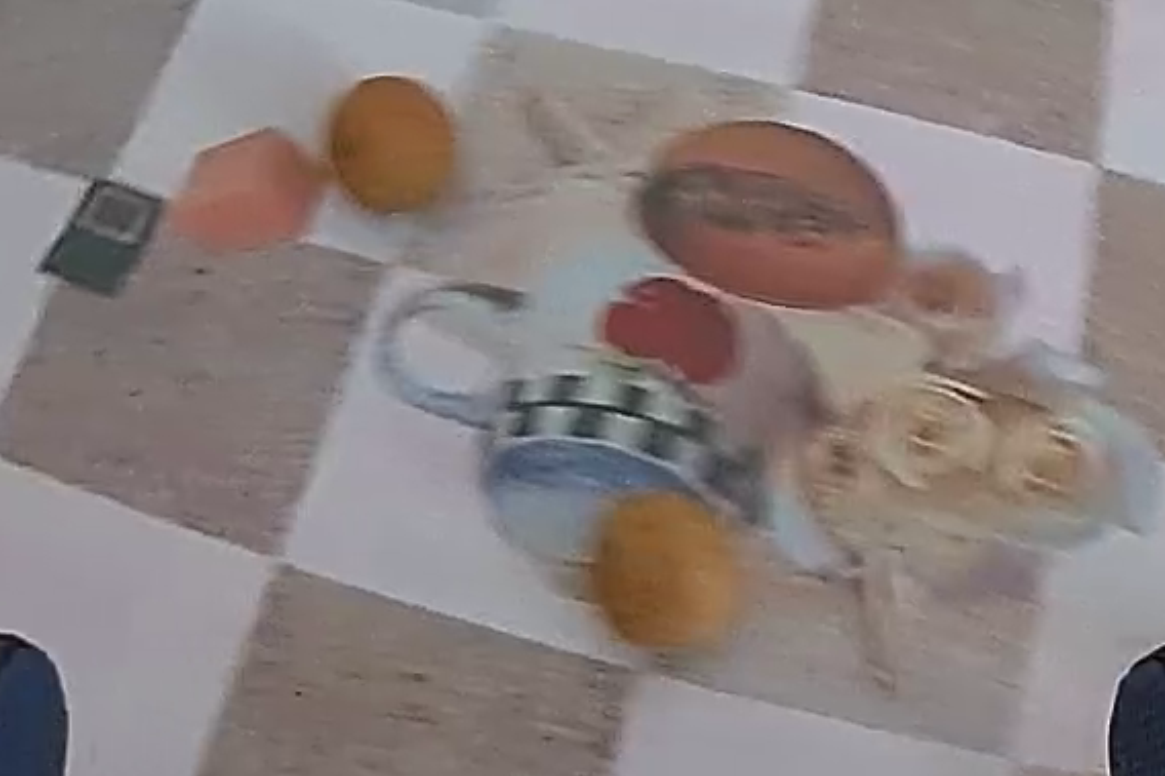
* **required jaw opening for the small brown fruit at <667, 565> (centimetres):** 2.6
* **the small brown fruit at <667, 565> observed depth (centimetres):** 19.2
